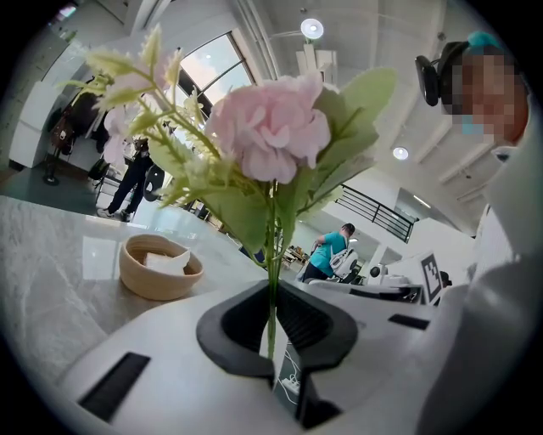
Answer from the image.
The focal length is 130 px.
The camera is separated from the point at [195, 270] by 0.33 meters.
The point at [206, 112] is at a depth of 2.62 meters.
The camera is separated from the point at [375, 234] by 3.91 meters.
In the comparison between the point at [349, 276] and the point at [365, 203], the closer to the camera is the point at [349, 276].
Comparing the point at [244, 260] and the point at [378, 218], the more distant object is the point at [378, 218].
